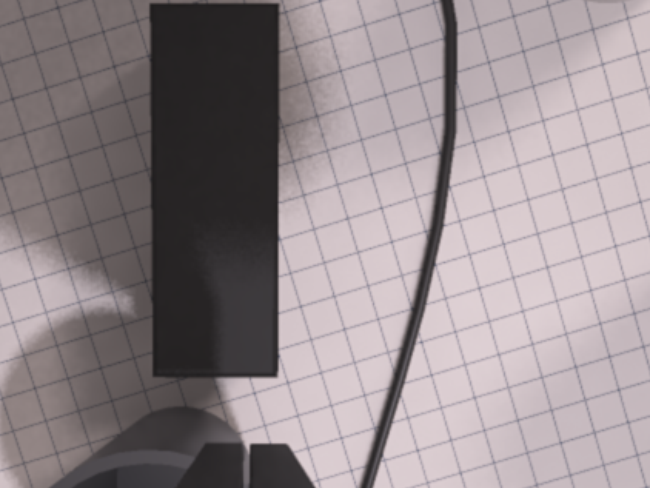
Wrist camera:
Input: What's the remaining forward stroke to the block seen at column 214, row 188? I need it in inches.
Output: 2.2 inches
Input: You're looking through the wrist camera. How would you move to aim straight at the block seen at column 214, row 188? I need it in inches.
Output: left by 0.3 inches; up by 2.1 inches
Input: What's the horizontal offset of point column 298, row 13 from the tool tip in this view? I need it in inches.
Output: right by 0.6 inches
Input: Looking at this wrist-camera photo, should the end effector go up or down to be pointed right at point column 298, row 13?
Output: up
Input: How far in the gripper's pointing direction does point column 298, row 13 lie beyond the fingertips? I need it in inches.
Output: 4.1 inches
